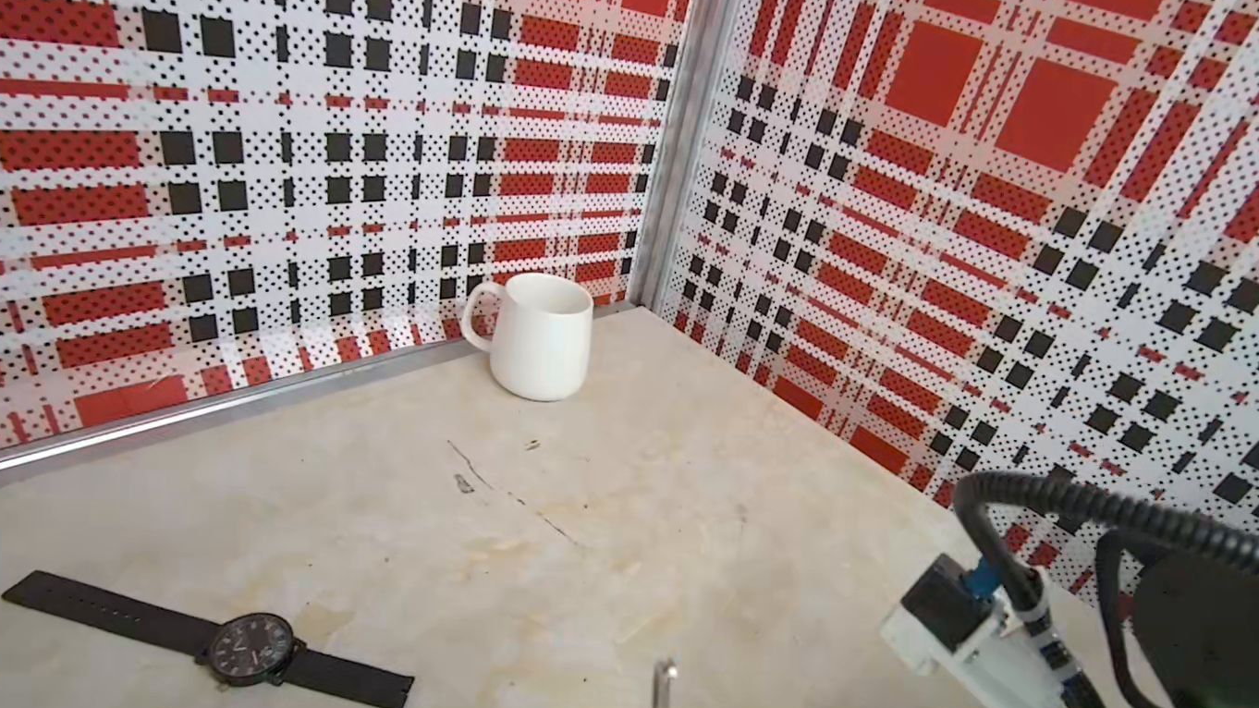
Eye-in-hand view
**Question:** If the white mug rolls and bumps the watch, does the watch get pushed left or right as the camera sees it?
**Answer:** Left.

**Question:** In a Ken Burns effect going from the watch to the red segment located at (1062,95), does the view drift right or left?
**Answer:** Right.

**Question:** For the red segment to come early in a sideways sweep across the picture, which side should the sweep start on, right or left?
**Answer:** Right.

